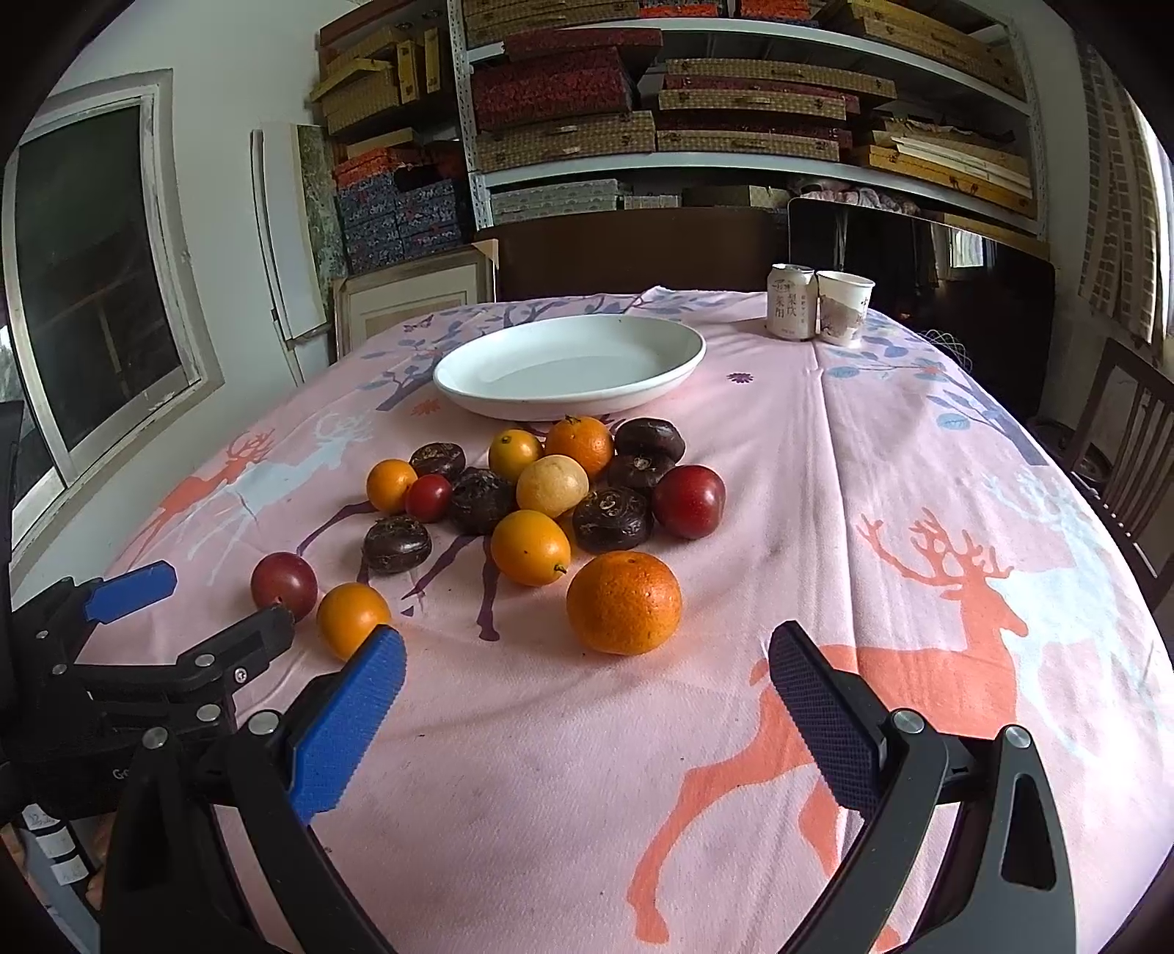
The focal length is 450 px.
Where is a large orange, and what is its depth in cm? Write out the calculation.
Location: (624, 602)
Endpoints: (566, 604), (682, 604)
Size in the image = 682 - 566 = 116 px
Real size ≈ 4.6 cm
Distance = focal length * real size / size in the image = 450 * 4.6 / 116 = 17.8 cm
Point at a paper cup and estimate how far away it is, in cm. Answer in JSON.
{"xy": [844, 307], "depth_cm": 43.0}
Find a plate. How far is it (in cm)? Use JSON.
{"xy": [569, 368], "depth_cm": 44.4}
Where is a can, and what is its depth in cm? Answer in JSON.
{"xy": [789, 301], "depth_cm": 46.3}
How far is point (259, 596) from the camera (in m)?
0.192
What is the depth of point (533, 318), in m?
0.640
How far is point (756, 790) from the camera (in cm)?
12.4
